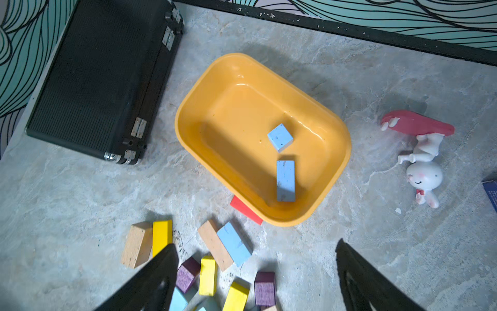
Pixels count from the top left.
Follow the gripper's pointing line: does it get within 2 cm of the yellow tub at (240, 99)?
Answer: No.
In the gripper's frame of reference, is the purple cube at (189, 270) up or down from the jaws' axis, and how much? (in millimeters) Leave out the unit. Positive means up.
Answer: -185
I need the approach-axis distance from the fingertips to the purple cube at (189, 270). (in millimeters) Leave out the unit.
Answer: 104
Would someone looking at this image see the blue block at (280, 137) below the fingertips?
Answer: No.
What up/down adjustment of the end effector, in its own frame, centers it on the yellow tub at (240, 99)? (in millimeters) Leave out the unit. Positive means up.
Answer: 26
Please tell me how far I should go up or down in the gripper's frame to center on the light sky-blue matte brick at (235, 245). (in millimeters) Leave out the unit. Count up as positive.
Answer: -159
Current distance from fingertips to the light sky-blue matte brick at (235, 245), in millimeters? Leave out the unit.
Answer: 205
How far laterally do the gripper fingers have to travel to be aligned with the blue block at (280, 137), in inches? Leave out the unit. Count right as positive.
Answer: 1.6
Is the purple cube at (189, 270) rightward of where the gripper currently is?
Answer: No.
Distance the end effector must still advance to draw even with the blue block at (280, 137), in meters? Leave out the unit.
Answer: 0.194
